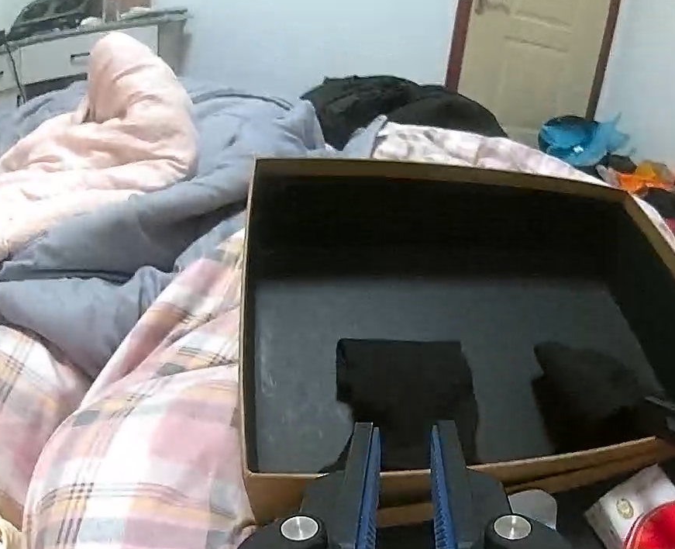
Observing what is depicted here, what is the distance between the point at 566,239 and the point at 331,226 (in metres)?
0.209

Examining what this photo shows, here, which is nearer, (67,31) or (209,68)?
(67,31)

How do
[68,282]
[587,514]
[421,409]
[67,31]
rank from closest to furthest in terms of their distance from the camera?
[587,514], [421,409], [68,282], [67,31]

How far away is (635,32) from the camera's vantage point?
187.8 cm

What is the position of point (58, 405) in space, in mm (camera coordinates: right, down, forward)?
(-201, 86, 286)

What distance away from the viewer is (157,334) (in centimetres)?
33.8

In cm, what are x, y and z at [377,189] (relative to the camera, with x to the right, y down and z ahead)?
(2.8, -6.2, 34.2)

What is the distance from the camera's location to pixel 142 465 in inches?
8.12

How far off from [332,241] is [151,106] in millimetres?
295

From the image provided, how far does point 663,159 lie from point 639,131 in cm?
24.2

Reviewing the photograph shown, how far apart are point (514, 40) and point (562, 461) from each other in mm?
2395

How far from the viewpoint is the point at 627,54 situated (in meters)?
1.977

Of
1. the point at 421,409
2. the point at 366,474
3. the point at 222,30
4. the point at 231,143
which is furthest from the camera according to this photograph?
the point at 222,30

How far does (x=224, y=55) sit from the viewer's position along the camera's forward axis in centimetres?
194.8

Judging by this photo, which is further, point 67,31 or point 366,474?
point 67,31

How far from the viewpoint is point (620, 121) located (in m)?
2.094

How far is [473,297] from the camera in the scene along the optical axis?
1.168 ft

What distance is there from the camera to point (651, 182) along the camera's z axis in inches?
65.51

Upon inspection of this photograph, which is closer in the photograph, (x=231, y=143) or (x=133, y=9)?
(x=231, y=143)

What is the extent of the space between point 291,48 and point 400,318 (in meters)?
1.972

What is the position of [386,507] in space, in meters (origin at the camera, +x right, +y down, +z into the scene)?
(0.019, 0.101, 0.189)

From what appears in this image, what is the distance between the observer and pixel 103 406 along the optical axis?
0.835 ft

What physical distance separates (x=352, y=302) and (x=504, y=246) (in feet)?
0.486
